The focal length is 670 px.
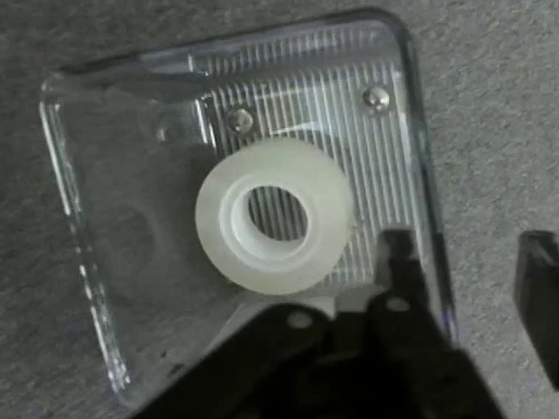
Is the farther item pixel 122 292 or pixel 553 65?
pixel 553 65

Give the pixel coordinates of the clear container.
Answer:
[137, 147]

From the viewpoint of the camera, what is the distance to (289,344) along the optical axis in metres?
0.113

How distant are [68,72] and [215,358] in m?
0.150

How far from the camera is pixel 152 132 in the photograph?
0.805 ft

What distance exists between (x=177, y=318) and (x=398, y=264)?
0.127 meters

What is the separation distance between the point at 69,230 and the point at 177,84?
63 mm

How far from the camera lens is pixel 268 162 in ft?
0.747

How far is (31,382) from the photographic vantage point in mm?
230

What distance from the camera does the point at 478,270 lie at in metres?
0.348

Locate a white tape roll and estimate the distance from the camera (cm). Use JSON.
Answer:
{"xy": [274, 217], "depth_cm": 24.2}

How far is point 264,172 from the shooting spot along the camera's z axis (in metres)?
0.227

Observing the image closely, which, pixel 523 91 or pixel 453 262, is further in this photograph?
pixel 523 91

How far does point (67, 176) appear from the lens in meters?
0.233

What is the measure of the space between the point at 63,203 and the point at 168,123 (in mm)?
45

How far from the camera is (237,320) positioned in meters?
0.265

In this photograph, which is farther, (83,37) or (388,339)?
(83,37)

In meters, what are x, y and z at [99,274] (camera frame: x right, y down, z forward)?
(-0.061, 0.022, 0.240)

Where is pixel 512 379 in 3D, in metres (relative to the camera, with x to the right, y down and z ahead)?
(0.132, 0.096, 0.369)
